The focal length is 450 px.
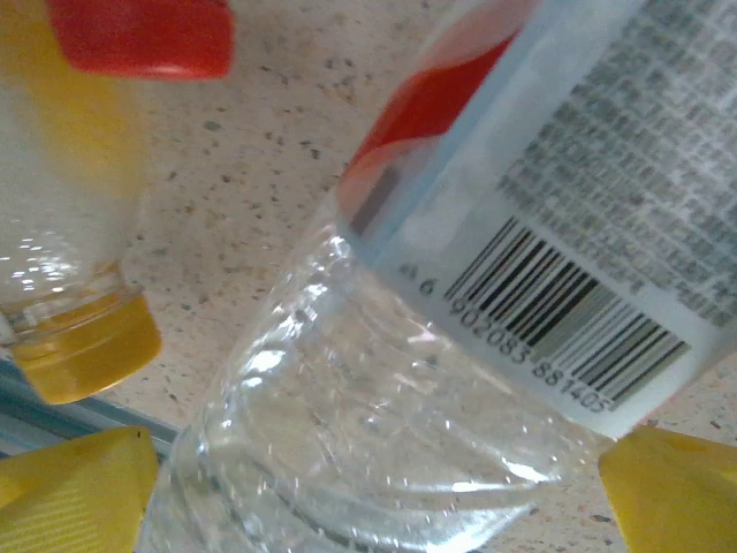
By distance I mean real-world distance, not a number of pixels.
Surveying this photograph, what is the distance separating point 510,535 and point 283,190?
0.131 meters

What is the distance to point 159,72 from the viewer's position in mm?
76

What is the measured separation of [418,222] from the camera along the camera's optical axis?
0.054 meters

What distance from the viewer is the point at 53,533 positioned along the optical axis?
65 millimetres

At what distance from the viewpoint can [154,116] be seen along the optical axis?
0.121 meters

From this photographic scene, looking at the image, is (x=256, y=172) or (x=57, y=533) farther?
(x=256, y=172)

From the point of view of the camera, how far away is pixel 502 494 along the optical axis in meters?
0.134

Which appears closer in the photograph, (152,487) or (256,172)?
(152,487)

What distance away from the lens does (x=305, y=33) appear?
0.105 metres

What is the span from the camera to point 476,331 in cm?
5.6

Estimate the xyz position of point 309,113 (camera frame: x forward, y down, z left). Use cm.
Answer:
(11.2, -4.2, 1.5)

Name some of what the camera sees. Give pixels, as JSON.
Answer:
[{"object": "clear bottle", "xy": [380, 392]}]

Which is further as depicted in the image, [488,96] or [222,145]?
[222,145]

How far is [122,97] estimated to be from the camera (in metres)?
0.105

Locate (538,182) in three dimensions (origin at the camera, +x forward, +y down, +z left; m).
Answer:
(0.048, -0.011, -0.018)

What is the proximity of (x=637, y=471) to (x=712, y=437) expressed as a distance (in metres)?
0.055

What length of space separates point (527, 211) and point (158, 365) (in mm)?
143

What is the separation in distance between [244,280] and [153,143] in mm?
45
